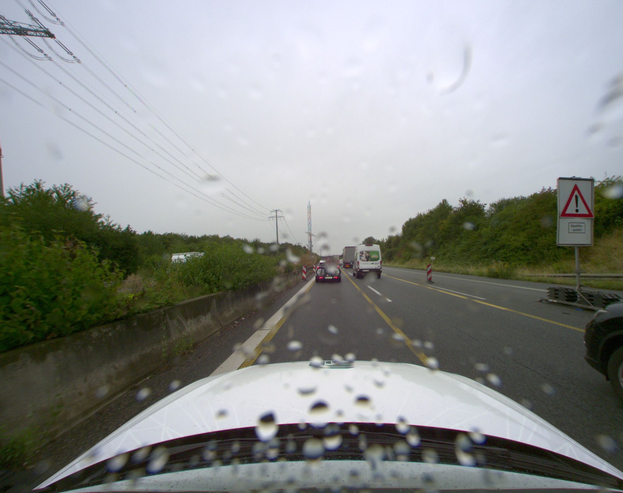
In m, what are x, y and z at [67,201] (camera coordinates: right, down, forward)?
(-22.47, -4.07, 26.70)

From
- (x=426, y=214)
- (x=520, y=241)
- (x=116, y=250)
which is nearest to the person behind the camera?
(x=520, y=241)

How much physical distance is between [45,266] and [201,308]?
9.31ft

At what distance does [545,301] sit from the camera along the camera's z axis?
336 inches

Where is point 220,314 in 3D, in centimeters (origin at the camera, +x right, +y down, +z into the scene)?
(-210, 156, 636)

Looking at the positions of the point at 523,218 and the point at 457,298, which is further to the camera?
the point at 523,218

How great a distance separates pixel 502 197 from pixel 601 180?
13.0m

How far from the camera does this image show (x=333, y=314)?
7539 millimetres

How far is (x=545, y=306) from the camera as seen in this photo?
7.76 m

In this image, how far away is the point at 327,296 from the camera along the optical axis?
1123 cm

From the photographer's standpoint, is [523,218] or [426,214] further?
[426,214]

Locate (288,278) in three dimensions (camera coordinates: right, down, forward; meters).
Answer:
(-1.22, 1.79, 15.09)

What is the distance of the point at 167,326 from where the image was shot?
421cm

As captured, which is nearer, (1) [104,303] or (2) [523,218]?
(1) [104,303]

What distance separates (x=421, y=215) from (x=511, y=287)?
183 ft

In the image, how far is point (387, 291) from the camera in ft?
41.0

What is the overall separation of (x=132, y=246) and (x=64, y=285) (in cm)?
3459

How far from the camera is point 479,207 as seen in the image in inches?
1486

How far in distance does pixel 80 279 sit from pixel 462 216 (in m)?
43.8

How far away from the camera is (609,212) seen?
18631mm

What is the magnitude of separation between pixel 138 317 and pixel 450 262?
3646 centimetres

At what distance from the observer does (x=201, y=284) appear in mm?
6530

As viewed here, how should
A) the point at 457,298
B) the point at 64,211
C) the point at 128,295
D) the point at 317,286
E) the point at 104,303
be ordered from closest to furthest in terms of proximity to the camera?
the point at 104,303
the point at 128,295
the point at 457,298
the point at 317,286
the point at 64,211
